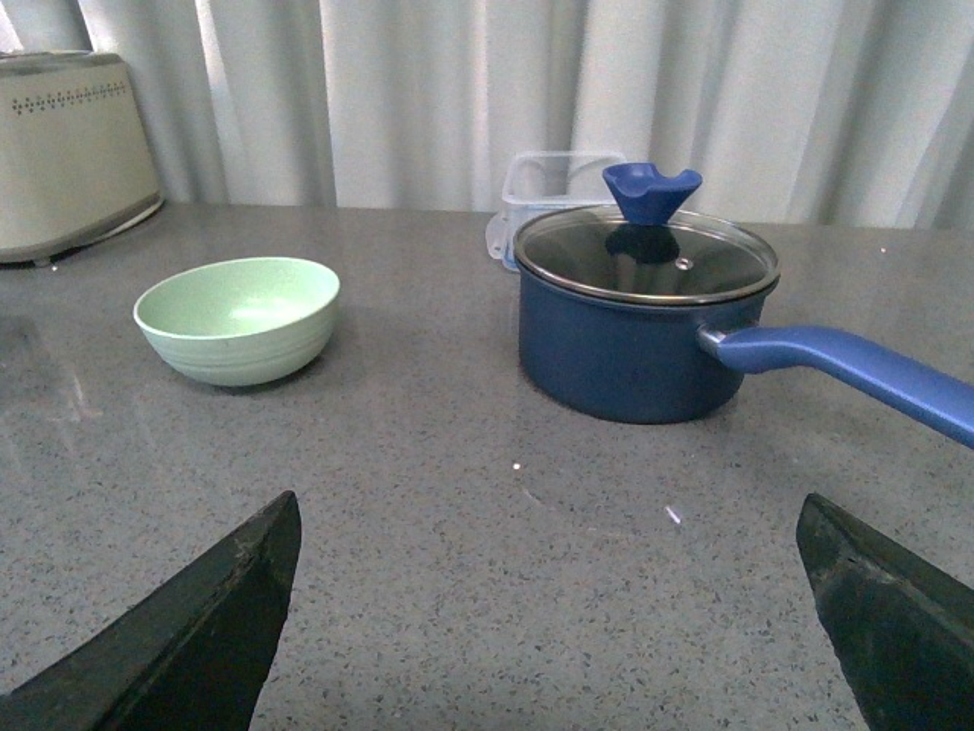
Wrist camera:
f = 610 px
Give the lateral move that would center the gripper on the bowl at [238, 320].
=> Left: 200 mm.
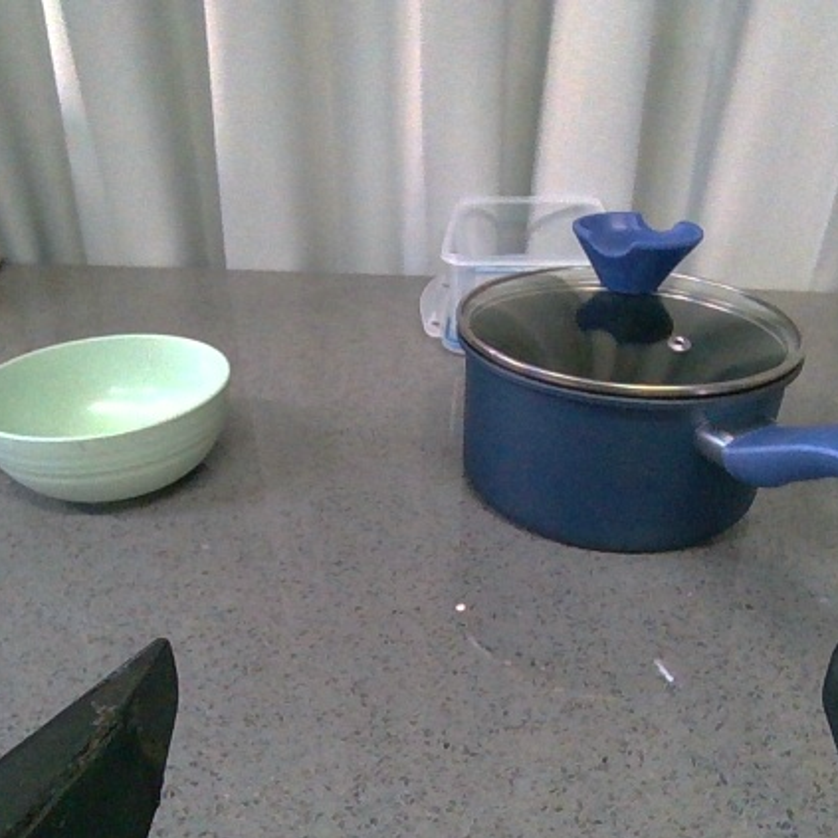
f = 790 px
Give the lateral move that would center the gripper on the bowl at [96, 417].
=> Left: 200 mm.
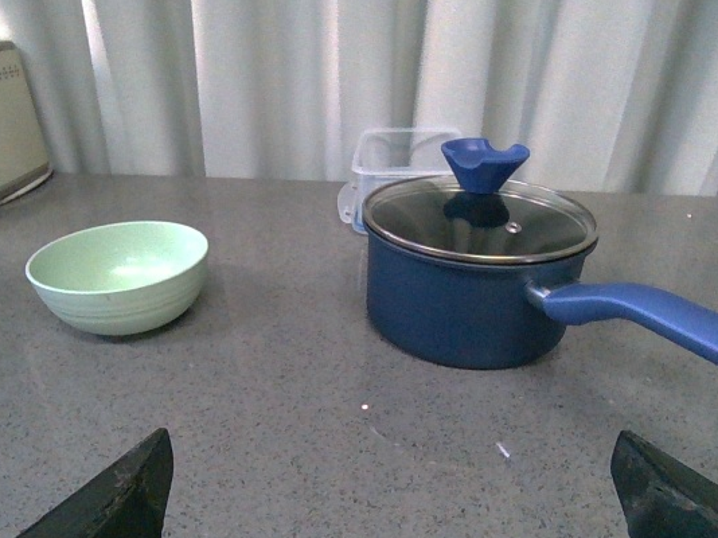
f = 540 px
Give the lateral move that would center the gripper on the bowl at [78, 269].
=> Left: 223 mm.
